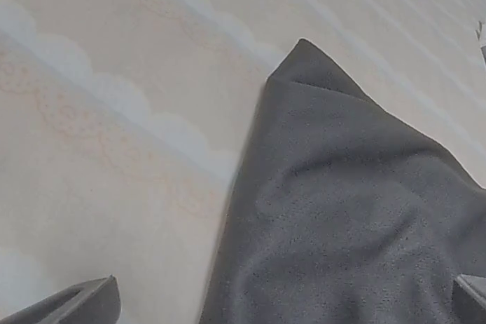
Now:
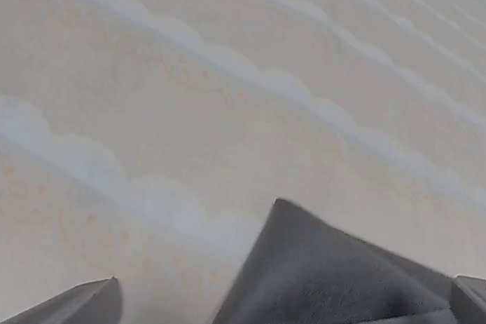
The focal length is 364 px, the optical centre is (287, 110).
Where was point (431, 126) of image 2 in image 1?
[392, 44]
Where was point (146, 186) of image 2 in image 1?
[223, 17]
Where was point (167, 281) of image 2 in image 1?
[234, 64]
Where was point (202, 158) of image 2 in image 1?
[252, 13]
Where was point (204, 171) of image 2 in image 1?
[253, 19]
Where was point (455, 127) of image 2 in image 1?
[411, 51]
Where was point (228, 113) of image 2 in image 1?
out of view
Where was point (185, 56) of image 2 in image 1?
out of view
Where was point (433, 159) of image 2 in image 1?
[391, 62]
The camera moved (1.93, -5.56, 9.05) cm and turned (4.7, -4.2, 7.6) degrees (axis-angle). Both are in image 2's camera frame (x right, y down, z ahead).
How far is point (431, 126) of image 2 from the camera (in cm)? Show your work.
Same point in image 1: (392, 44)
Lens distortion: too large to triangulate
Estimated depth ≈ 21.6 cm
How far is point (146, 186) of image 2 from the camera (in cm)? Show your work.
Same point in image 1: (223, 17)
Lens distortion: too large to triangulate
Estimated depth ≈ 11.2 cm
